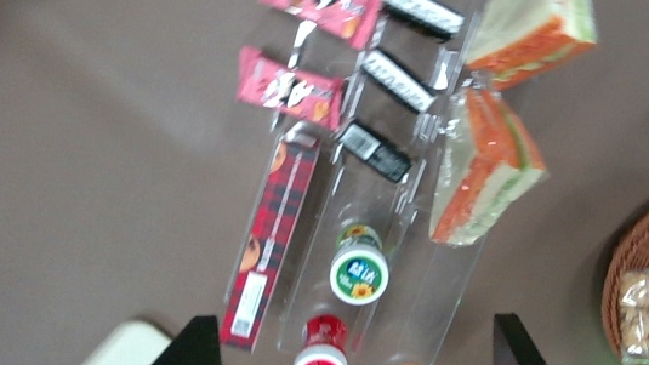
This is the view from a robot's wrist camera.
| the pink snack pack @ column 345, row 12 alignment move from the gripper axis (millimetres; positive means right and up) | -39, 162 |
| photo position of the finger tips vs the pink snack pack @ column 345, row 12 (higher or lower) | lower |
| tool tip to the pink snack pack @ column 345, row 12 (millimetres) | 399 |
